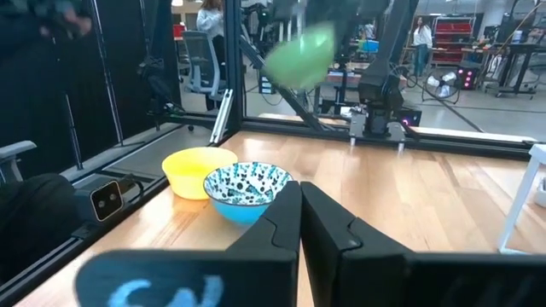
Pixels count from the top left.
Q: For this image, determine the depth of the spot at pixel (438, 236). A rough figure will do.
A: 361 mm
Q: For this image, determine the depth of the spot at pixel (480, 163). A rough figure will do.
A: 589 mm
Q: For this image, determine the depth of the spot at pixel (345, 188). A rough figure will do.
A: 489 mm
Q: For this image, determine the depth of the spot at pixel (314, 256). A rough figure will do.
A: 80 mm
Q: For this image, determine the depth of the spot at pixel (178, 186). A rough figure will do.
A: 430 mm
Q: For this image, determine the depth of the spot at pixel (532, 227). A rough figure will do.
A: 381 mm
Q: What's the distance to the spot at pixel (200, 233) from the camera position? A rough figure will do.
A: 361 mm
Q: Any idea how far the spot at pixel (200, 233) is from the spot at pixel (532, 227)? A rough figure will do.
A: 457 mm
